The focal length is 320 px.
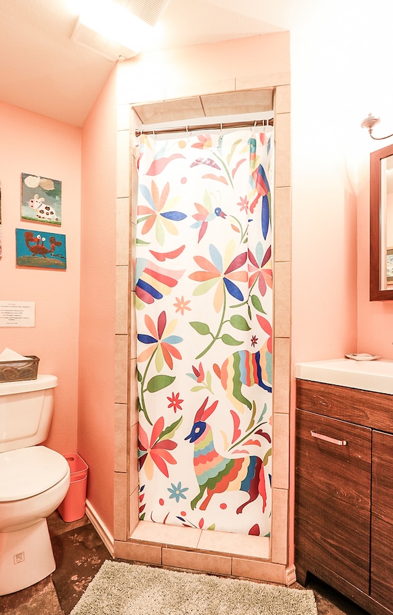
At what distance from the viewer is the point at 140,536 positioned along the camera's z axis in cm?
152

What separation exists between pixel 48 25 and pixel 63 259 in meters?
1.16

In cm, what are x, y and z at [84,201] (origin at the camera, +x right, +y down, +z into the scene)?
(-72, -67, 208)

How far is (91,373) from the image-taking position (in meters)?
1.91

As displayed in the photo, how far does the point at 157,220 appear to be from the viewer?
5.34 ft

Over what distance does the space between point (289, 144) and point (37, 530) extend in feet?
6.71

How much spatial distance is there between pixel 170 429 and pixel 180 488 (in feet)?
1.00

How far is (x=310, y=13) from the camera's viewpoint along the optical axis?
1356 mm

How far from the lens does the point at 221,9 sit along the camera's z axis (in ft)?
4.39

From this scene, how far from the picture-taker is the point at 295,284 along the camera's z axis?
1423mm

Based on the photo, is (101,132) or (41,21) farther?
(101,132)

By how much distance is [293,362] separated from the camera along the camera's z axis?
4.63 feet

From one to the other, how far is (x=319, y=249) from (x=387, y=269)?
0.39m

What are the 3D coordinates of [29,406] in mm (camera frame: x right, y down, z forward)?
(-926, 548, 1767)

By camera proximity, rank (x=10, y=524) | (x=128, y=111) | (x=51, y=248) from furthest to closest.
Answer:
(x=51, y=248)
(x=128, y=111)
(x=10, y=524)

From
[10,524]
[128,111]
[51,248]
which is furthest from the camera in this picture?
[51,248]

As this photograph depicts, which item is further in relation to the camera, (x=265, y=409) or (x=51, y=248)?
(x=51, y=248)

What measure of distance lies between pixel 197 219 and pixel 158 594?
5.44 feet

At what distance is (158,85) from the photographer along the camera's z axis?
1.53m

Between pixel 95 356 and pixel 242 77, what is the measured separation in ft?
5.15

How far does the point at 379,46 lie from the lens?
151 centimetres

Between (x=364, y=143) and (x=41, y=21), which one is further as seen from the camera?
(x=364, y=143)

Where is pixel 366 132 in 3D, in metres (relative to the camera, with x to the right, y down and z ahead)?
(0.90, -0.93, 1.72)
